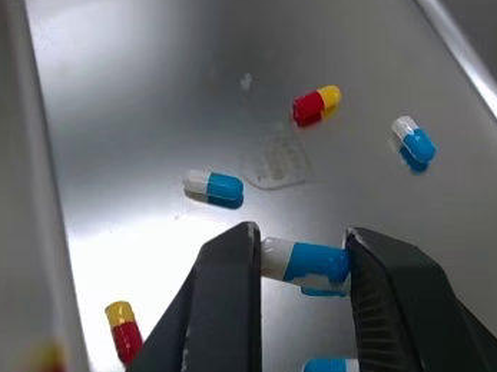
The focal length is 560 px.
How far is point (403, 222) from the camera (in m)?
0.188
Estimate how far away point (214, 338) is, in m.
0.068
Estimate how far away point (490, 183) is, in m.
0.196
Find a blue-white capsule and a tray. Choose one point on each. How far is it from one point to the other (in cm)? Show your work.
Blue-white capsule: pixel (413, 138), depth ≈ 19.7 cm
Tray: pixel (133, 16), depth ≈ 23.4 cm
Gap across the image ≈ 12.0 cm
Depth gap = 23.4 - 19.7 = 3.7 cm
Distance = sqrt(gap across the image^2 + depth gap^2) = sqrt(12.0^2 + 3.7^2) = 12.6 cm
